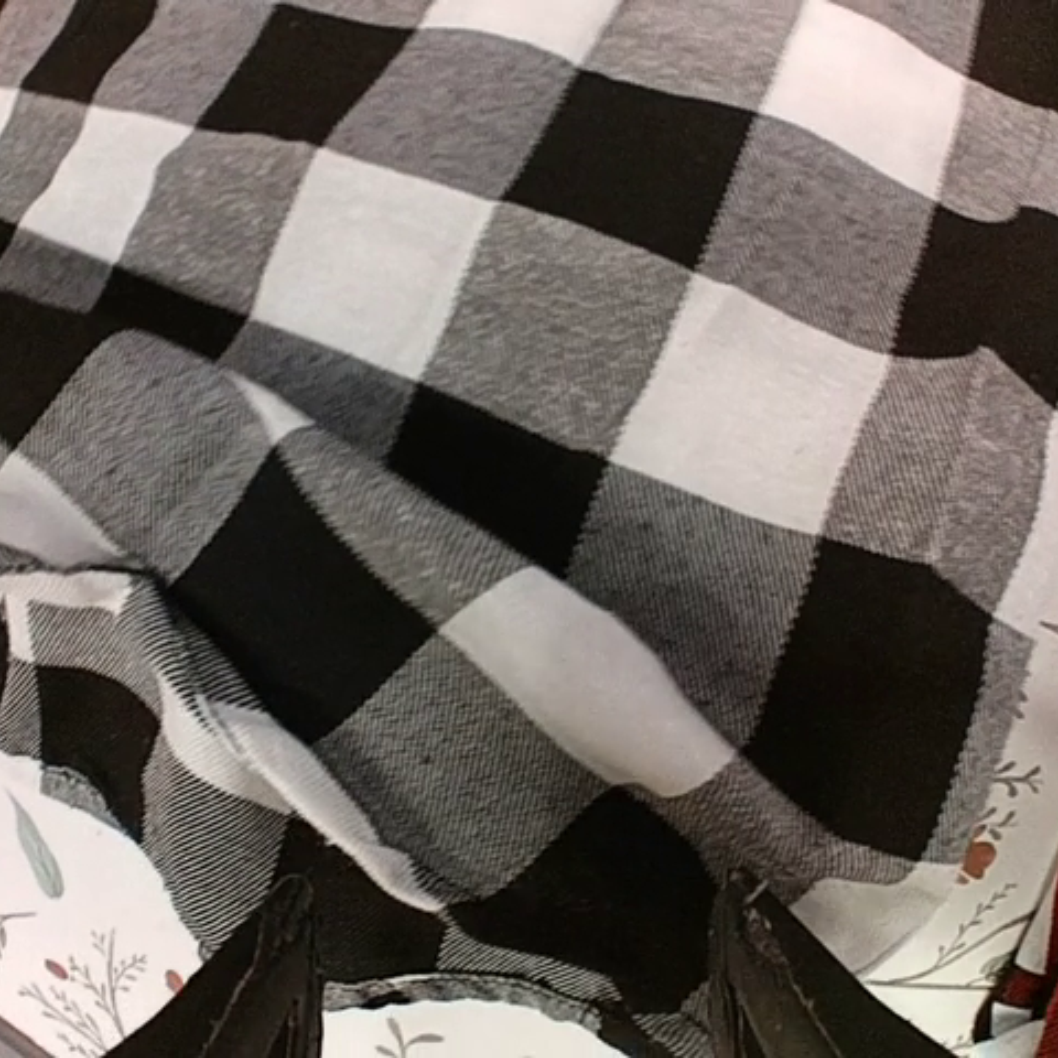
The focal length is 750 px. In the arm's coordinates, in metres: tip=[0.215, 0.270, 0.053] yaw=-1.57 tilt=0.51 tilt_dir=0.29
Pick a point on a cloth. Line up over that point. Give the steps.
Cloth: at (395, 435)
Where the gripper would land: (536, 847)
Error right in the picture: about -0.027 m
Error up in the picture: about 0.072 m
Picture right, in the arm's axes = (cos(yaw), sin(yaw)) = (cos(-1.57), sin(-1.57)) = (0.001, -1.000)
Picture up, in the arm's axes = (-sin(yaw), cos(yaw)) = (1.000, 0.001)
Move = error right * picture right + error up * picture up = -0.027 * (0.001, -1.000) + 0.072 * (1.000, 0.001) = (0.072, 0.027) m
Goal = tip + move = (0.215, 0.270) + (0.072, 0.027) = (0.287, 0.297) m
Length of the move = sqrt(0.072^2 + 0.027^2) = 0.077 m
Already lined up (within 0.02 m)? 0.077 >= 0.02, so no
